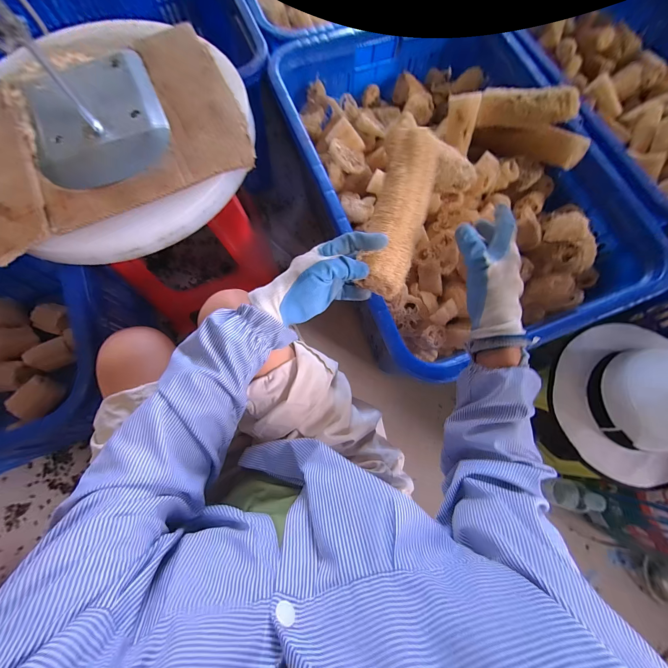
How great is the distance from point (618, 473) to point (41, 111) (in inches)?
45.86

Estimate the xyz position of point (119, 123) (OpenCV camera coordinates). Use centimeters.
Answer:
(-32.3, -31.7, 43.8)

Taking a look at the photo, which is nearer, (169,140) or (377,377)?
(169,140)

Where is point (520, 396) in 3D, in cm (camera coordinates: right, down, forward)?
(21.7, 7.2, 33.6)

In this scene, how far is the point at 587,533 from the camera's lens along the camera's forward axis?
778 mm

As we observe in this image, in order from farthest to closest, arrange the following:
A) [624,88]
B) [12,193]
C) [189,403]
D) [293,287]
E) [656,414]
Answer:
[624,88]
[656,414]
[12,193]
[293,287]
[189,403]

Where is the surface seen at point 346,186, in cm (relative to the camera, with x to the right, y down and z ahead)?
(2.8, -33.5, 65.6)

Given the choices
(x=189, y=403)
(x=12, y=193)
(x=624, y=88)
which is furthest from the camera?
(x=624, y=88)

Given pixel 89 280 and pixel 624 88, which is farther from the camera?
pixel 624 88

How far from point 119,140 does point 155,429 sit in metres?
0.44

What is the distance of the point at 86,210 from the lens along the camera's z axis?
16.02 inches

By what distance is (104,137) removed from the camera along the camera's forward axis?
0.43 metres

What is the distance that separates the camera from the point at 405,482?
0.45 m

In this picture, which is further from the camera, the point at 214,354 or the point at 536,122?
the point at 536,122

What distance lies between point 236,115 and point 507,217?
0.43 meters

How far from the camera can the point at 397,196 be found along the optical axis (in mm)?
372

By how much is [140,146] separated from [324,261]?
14.18 inches

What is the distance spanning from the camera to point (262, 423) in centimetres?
39.0

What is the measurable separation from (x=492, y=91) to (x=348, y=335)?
66.4 cm

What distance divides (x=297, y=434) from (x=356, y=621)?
231 mm

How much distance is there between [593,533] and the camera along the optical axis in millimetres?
776

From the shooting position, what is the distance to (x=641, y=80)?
0.85 m

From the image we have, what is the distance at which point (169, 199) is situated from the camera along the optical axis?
0.42 meters
